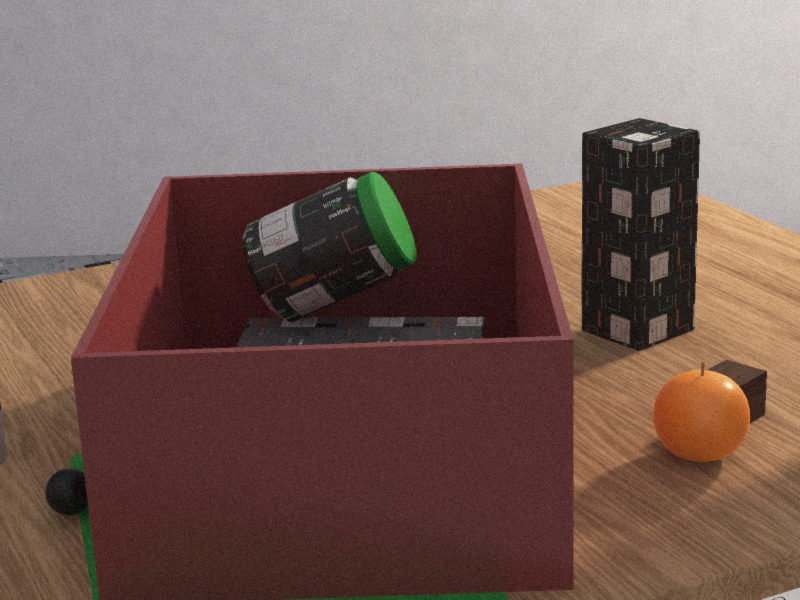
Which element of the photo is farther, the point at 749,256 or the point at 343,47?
the point at 343,47

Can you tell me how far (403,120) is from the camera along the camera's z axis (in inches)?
148.83

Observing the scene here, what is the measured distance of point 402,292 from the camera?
1341 millimetres

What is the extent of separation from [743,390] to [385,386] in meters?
0.371

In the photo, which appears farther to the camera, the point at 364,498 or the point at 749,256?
the point at 749,256

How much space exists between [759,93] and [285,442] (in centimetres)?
299.3

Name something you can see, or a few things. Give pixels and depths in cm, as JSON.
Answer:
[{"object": "ball", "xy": [67, 491], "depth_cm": 109.5}, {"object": "box", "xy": [639, 231], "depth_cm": 132.6}]

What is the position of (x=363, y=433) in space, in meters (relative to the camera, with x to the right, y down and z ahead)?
(-0.022, 0.081, 0.955)

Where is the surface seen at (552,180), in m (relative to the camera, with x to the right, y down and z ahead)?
(0.371, -0.291, 3.825)

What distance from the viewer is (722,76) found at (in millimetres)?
3731

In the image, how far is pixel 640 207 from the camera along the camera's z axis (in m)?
1.318

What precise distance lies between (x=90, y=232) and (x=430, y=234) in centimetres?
268.9

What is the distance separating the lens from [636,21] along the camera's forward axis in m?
3.689

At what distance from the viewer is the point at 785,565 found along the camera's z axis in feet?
3.369

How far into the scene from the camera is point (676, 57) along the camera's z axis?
3.717m

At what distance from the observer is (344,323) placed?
1252 millimetres

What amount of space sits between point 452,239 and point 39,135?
105.11 inches
